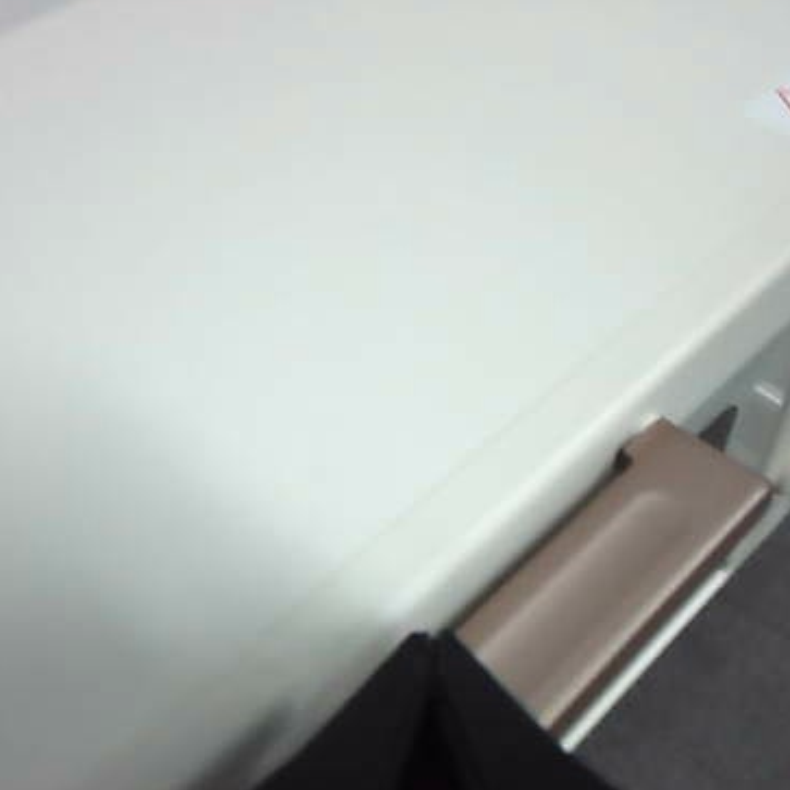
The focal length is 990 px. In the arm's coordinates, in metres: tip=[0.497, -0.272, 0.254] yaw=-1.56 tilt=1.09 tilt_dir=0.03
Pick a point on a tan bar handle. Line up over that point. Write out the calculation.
Tan bar handle: pixel (560, 627)
Going straight down, the gripper lands at: (446, 788)
Gap right in the image ≈ 0.020 m
Gap up in the image ≈ 0.033 m
Image right, in the arm's axes = (cos(yaw), sin(yaw)) = (cos(-1.56), sin(-1.56)) = (0.011, -1.000)
Image up, in the arm's axes = (-sin(yaw), cos(yaw)) = (1.000, 0.011)
Move = gap right × image right + gap up × image up = 0.020 × (0.011, -1.000) + 0.033 × (1.000, 0.011) = (0.033, -0.020) m
New position = tip + move = (0.497, -0.272) + (0.033, -0.020) = (0.530, -0.292) m
Length of the move = √(0.033² + (-0.020)²) = 0.039 m
Lined up already (within 0.02 m)? 0.039 ≥ 0.02, so no
